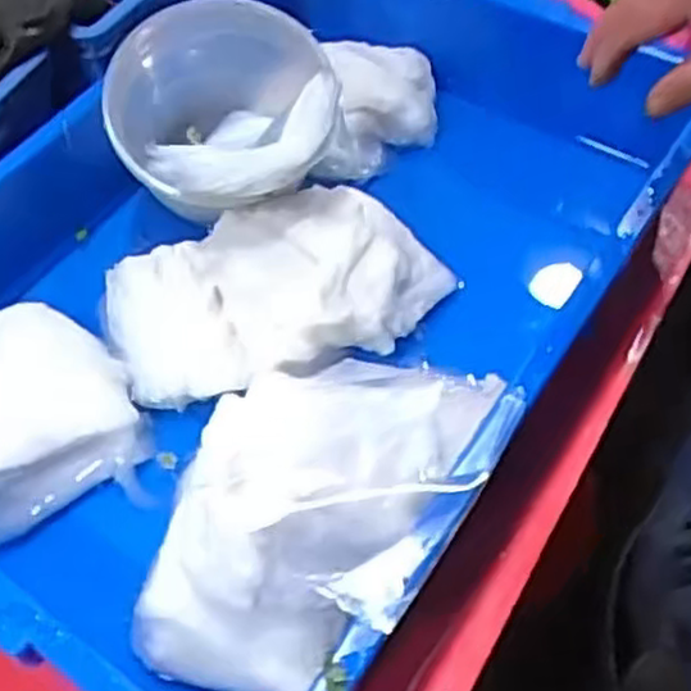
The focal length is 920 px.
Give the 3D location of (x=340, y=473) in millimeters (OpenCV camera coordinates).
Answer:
(-3, 68, 494)

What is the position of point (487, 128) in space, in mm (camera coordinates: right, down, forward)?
(125, -192, 817)

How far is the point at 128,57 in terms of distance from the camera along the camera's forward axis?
2.222ft

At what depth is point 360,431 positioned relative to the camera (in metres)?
0.519

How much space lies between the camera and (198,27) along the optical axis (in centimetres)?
67.7

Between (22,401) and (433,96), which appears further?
(433,96)

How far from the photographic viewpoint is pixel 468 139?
31.99 inches

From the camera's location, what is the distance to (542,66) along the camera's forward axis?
789 mm

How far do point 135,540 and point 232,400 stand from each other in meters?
0.111

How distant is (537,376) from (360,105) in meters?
0.329

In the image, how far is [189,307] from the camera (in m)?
0.644

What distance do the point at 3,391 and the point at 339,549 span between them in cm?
27.6

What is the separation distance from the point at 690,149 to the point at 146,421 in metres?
0.417

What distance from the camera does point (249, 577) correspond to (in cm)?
50.1

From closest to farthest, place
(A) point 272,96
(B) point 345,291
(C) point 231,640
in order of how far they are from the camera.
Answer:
(C) point 231,640 < (B) point 345,291 < (A) point 272,96

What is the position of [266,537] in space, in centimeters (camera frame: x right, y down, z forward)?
(-4.2, 10.0, 48.5)

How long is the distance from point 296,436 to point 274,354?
11.0 cm

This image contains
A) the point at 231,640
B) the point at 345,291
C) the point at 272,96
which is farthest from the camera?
the point at 272,96

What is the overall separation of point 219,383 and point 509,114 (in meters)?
0.378

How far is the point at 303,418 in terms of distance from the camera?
0.526 meters

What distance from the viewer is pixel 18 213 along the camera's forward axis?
0.678m

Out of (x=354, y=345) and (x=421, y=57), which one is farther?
(x=421, y=57)
